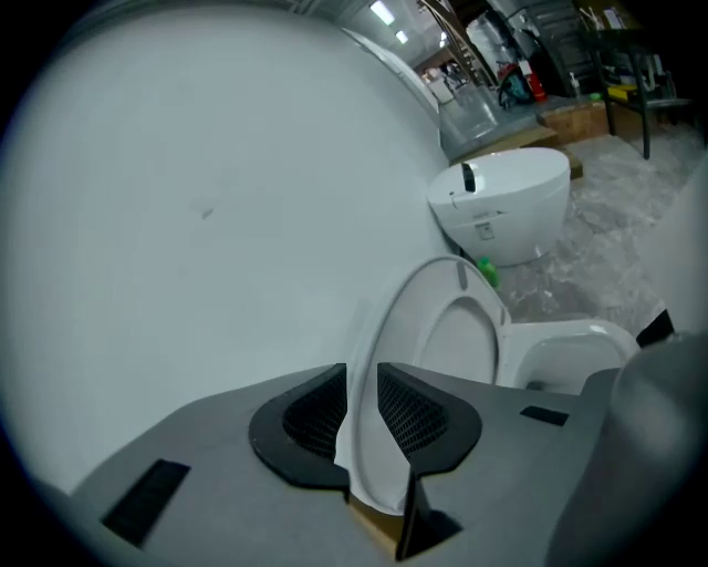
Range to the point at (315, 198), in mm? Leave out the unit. 358
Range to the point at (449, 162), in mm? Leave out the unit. 1230
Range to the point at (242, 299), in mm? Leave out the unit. 239
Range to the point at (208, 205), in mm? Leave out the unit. 214
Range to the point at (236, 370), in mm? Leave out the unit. 211
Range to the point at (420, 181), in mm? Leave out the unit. 764
